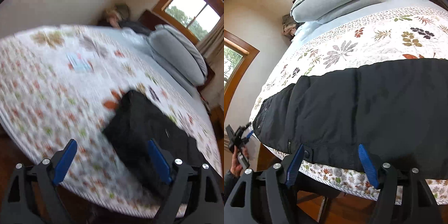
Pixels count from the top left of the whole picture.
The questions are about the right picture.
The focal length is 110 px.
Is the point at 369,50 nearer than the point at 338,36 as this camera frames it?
Yes

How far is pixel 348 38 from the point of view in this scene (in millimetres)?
382

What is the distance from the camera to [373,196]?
12.7cm

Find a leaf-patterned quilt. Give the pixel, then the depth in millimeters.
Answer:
[348, 46], 351 millimeters

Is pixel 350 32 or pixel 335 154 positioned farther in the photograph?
pixel 350 32

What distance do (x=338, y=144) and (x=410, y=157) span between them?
0.128 m

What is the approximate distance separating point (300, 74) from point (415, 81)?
479 millimetres

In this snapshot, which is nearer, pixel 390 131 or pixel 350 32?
pixel 390 131

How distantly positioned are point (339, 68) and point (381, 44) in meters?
0.156

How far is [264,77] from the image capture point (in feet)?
4.337

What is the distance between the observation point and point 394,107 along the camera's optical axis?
0.524 feet

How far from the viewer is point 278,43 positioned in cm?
147.6

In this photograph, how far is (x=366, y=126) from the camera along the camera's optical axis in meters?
0.173

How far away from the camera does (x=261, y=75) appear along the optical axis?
1279mm

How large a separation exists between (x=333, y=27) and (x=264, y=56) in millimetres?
1446

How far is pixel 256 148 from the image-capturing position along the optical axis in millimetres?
1092

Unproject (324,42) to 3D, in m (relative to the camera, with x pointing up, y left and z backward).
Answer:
(0.399, 0.058, -0.505)

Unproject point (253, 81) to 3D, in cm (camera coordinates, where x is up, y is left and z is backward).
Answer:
(47.1, 121.2, -116.1)
